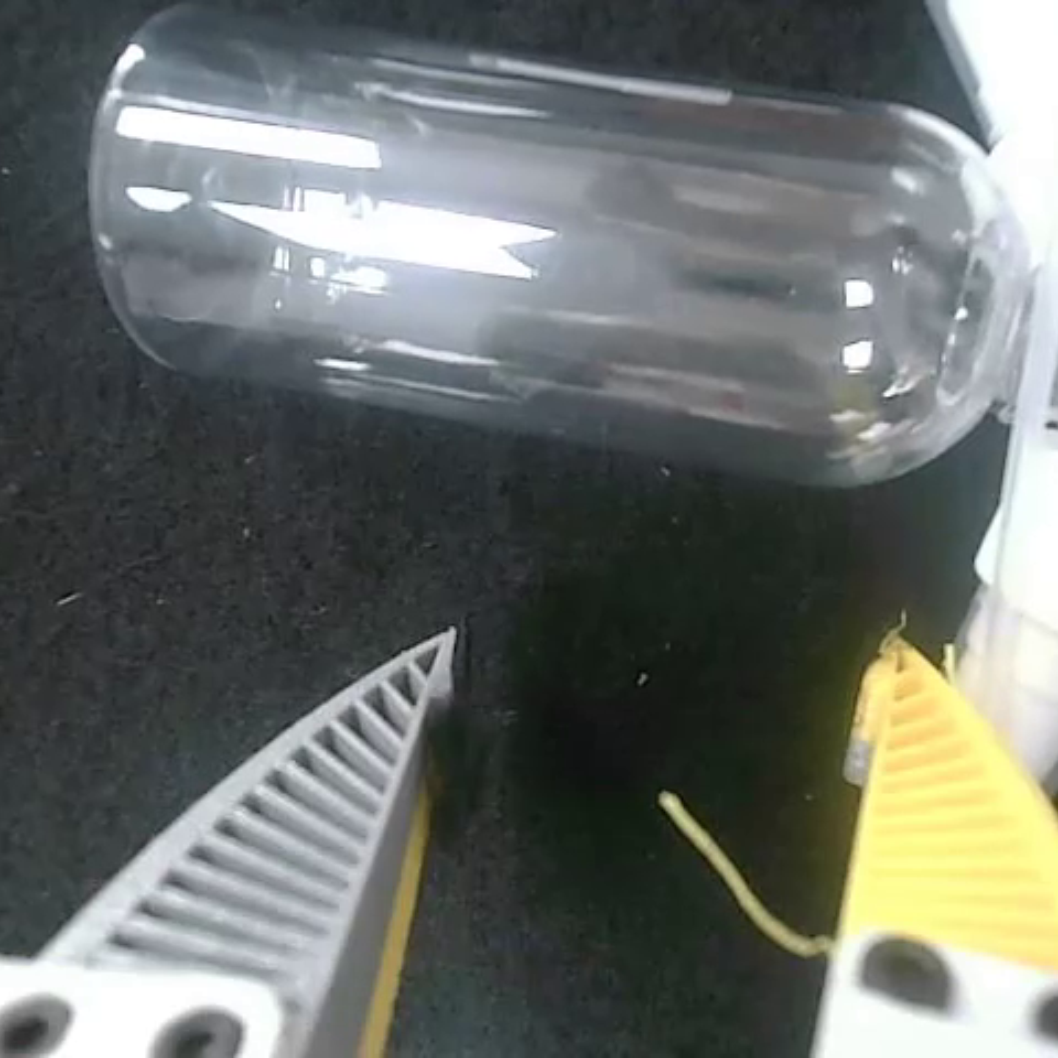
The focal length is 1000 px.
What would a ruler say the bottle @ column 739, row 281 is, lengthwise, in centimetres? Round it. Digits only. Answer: 10
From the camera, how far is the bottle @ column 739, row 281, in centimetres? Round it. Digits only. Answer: 10
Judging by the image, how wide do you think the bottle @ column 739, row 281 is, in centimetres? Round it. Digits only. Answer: 4
